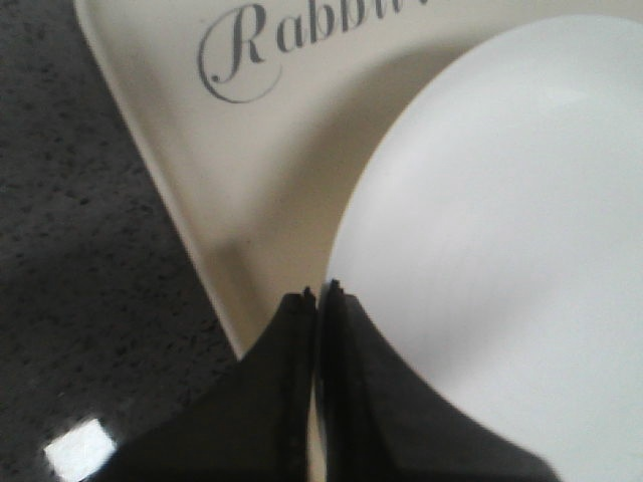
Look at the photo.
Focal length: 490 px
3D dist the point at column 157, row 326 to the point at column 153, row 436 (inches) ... 4.0
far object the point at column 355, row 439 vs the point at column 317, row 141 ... point at column 317, row 141
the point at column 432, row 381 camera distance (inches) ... 6.8
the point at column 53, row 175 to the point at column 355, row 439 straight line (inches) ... 4.9
